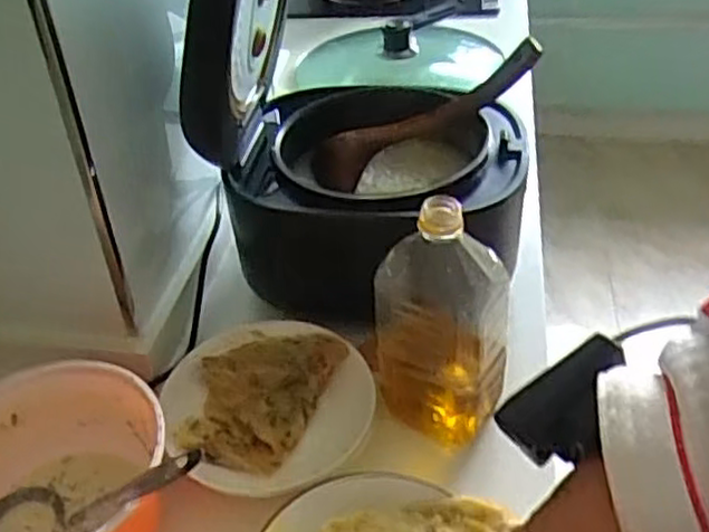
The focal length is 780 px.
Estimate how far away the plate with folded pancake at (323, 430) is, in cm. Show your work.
Edge pixels: (159, 401), (377, 401)
True size ≈ 18.3 cm
Size in pixels = 377 - 159 = 218 px
Distance from the camera = focal length * true size / size in pixels = 780 * 18.3 / 218 = 65.5 cm
